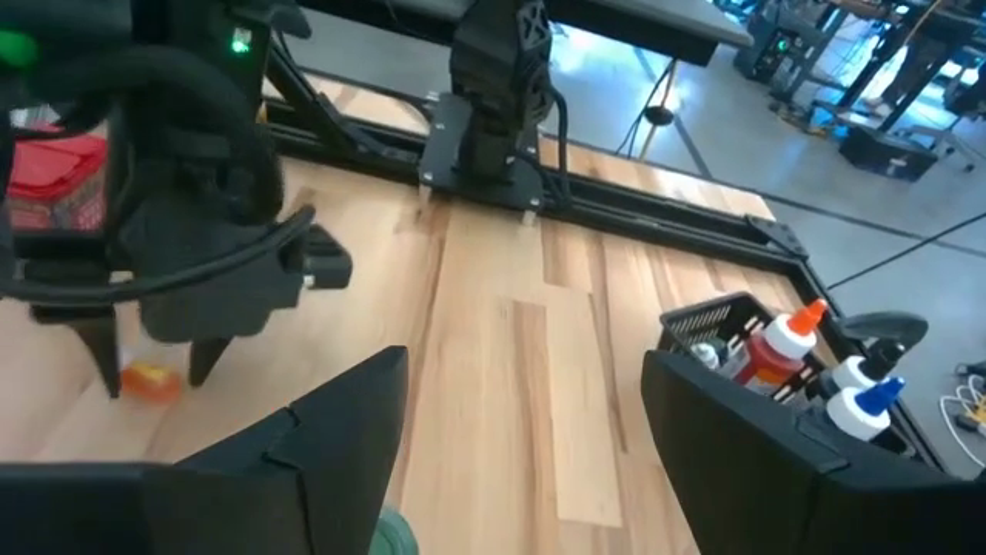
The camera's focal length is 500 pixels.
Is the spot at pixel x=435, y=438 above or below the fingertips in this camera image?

below

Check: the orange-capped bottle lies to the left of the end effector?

nope

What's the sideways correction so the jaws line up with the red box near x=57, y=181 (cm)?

left: 25.1 centimeters

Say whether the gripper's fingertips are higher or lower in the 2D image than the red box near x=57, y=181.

lower

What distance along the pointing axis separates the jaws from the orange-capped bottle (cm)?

about 18.6 centimeters

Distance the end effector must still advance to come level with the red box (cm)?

about 18.1 centimeters

